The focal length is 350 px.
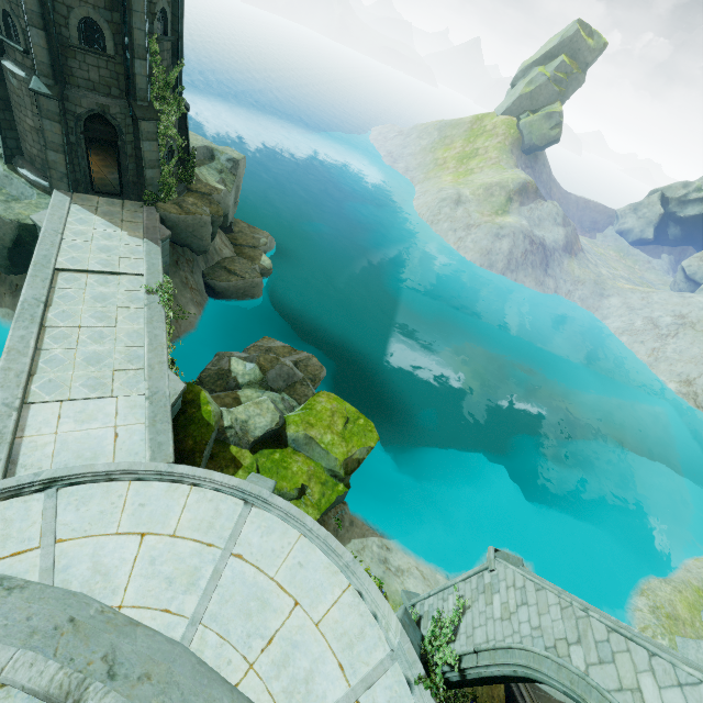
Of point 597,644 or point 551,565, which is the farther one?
point 551,565

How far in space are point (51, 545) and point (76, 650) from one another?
29.0ft

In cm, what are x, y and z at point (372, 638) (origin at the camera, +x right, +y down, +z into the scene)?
(51, 689, 843)

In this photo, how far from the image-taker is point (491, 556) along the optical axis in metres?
9.00

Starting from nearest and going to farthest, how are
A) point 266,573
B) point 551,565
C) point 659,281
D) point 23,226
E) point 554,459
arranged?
point 266,573 → point 23,226 → point 551,565 → point 554,459 → point 659,281

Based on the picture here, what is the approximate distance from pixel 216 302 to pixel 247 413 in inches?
448

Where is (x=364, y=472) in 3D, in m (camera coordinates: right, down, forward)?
(0.66, 6.36, 18.42)

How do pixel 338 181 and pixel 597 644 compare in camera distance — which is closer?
pixel 597 644

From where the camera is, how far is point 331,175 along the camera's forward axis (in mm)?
58875

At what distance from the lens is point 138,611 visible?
7.39m

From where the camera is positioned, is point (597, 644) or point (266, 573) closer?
point (597, 644)

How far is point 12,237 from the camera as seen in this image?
14.9 meters

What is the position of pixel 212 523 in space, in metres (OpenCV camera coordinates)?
(-3.55, 4.39, 8.98)

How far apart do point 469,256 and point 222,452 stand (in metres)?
37.6

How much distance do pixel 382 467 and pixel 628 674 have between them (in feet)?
46.9

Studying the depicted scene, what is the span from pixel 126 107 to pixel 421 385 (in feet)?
92.3

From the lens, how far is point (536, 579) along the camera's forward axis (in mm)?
7500

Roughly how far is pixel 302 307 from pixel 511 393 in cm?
2237

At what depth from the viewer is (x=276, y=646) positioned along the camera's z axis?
7.74 meters

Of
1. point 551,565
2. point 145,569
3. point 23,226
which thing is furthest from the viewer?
point 551,565

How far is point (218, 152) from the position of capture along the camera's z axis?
25.4 metres

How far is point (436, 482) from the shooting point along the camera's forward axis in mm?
20188

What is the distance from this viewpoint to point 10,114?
1575 centimetres
